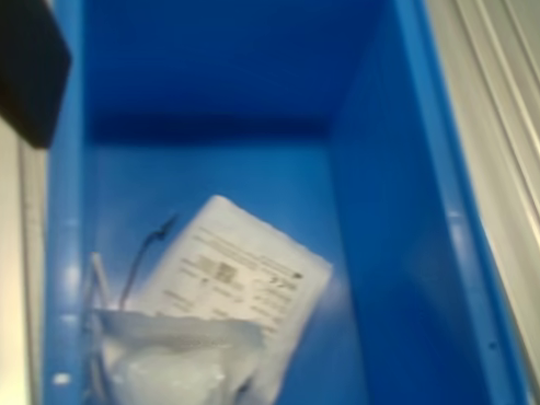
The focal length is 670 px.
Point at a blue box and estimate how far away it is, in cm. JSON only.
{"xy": [414, 175], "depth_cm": 27.4}
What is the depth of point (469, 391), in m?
0.232
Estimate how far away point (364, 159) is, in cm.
33.3
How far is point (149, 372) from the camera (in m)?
0.256
